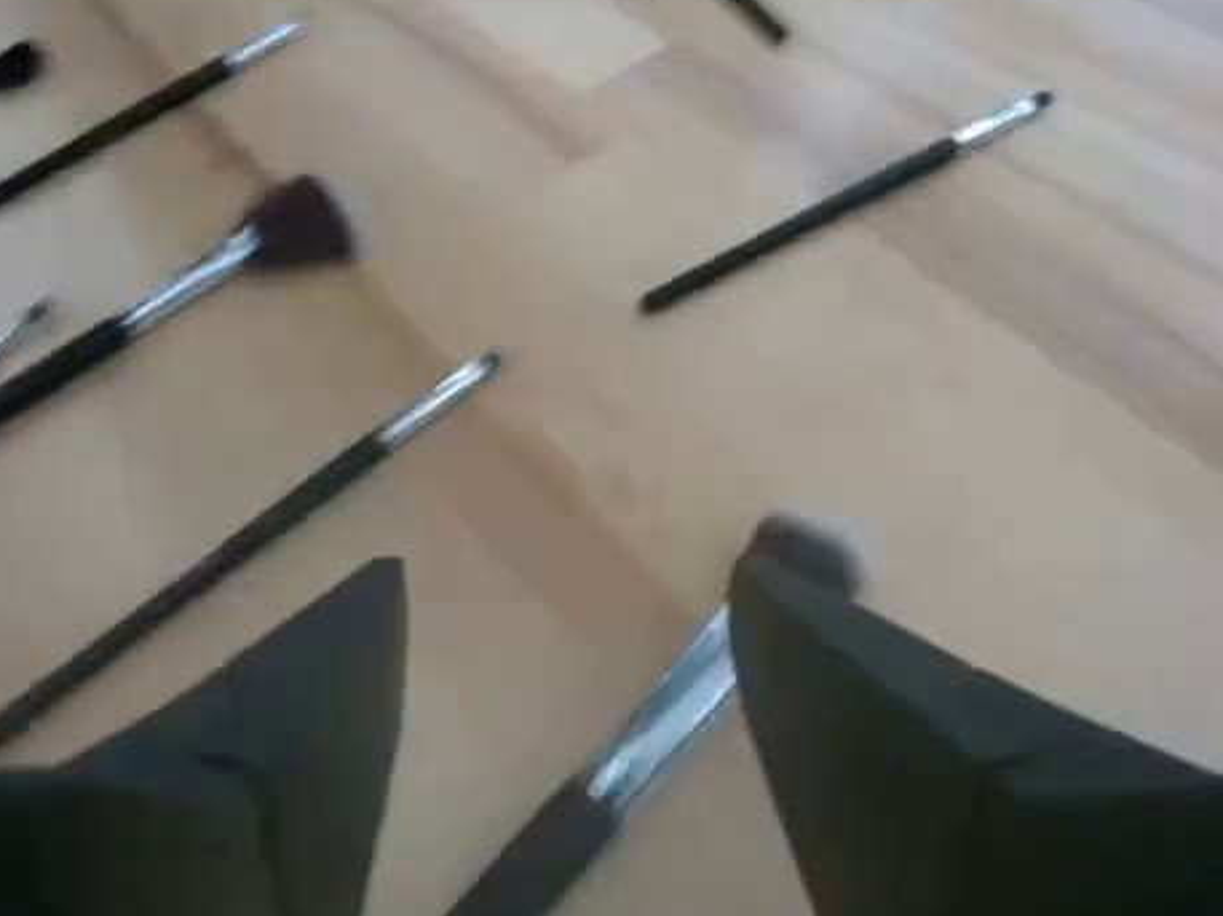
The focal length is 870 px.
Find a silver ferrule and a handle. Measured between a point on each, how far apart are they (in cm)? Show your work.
Silver ferrule: pixel (432, 405), depth ≈ 20.7 cm
Handle: pixel (9, 400), depth ≈ 21.9 cm
Gap across the image ≈ 10.8 cm
Depth gap = 21.9 − 20.7 = 1.2 cm
Total distance = √(gap across the image² + depth gap²) = √(10.8² + 1.2²) = 10.9 cm
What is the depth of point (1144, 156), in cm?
23.4
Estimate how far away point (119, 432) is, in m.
0.213
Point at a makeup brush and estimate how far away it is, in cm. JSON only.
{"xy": [9, 70], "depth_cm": 30.4}
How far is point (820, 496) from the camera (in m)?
0.187
